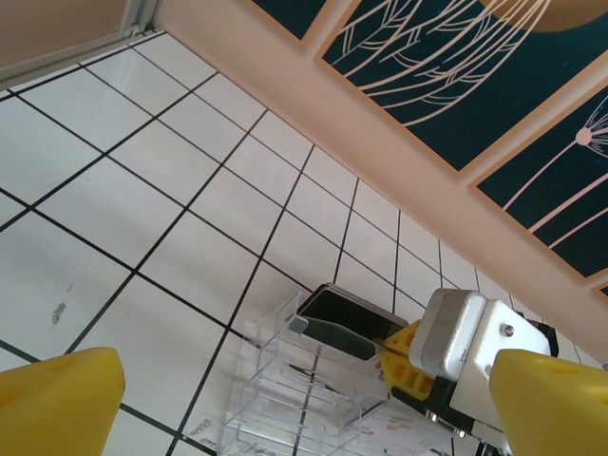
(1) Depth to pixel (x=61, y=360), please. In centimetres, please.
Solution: I'd say 8.3 cm.
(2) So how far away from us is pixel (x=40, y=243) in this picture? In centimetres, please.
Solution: 30.1 cm from the camera.
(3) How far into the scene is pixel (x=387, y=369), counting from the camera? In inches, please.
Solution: Looks like 10.1 in.
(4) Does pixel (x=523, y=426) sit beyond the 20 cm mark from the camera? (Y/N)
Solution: N.
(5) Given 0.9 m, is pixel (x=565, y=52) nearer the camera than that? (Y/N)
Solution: Y.
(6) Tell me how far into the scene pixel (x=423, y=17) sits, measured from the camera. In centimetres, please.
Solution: I'd estimate 53.3 cm.
